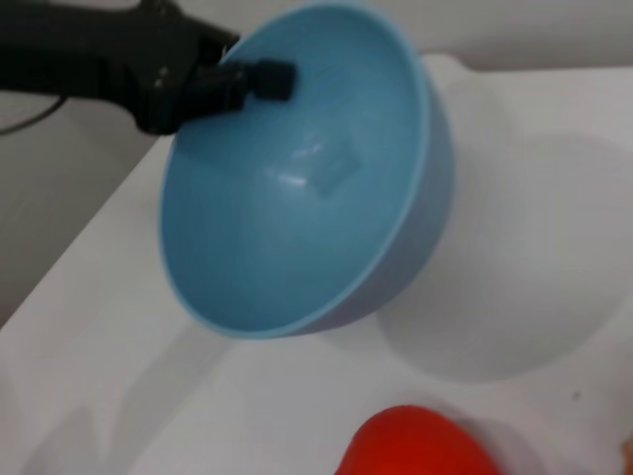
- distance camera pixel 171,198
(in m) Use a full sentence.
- In this image, the depth of pixel 171,198 is roughly 0.35 m.
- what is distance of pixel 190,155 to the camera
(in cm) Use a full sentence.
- Pixel 190,155 sits 35 cm from the camera.
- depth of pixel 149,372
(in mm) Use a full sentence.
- Measured from the camera, pixel 149,372 is 462 mm away.
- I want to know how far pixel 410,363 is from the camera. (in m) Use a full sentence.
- The z-distance from the camera to pixel 410,363 is 0.35 m.
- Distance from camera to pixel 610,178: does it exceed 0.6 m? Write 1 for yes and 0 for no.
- 0
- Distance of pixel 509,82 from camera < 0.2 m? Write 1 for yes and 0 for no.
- 0
